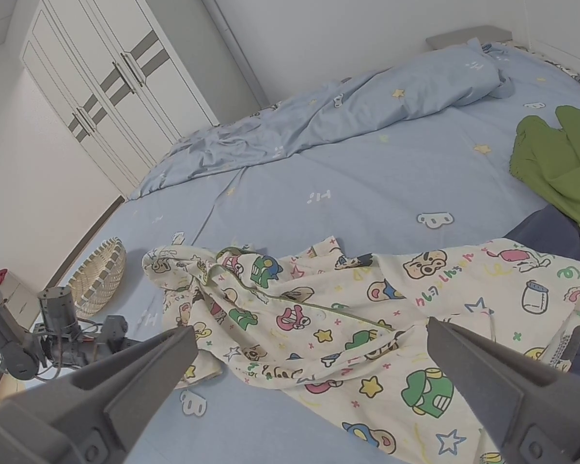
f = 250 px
How far into the scene is pixel <521, 211>, counting from the camera, in centimetres? Reply in plain English.
Answer: The distance from the camera to pixel <521, 211> is 26.2 centimetres.
Tell me: pixel <149, 45> or pixel <441, 73>, which is nearer the camera? Reply in plain English.
Answer: Of pixel <149, 45> and pixel <441, 73>, the camera is closer to pixel <441, 73>.
what's the gap in depth from pixel <374, 319> to pixel <335, 66>
Measure in centimetres. Reply in plain English.
Answer: The range offset of pixel <335, 66> beyond pixel <374, 319> is 109.0 centimetres.
Now determine: pixel <372, 139> or pixel <175, 112>, which is farther from the camera? Reply in plain English.
Answer: In terms of distance to the camera, between pixel <372, 139> and pixel <175, 112> the larger belongs to pixel <175, 112>.
